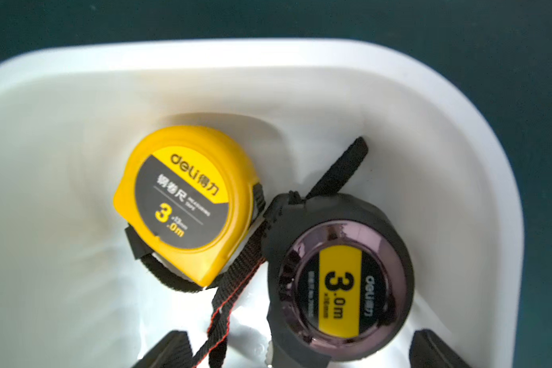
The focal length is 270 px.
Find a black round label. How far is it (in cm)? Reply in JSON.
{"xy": [340, 286], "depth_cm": 9.7}
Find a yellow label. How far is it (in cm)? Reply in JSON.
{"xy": [338, 257], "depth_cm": 9.6}
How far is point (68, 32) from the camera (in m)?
0.14
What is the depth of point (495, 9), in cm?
12.4
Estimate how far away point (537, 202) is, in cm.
13.2
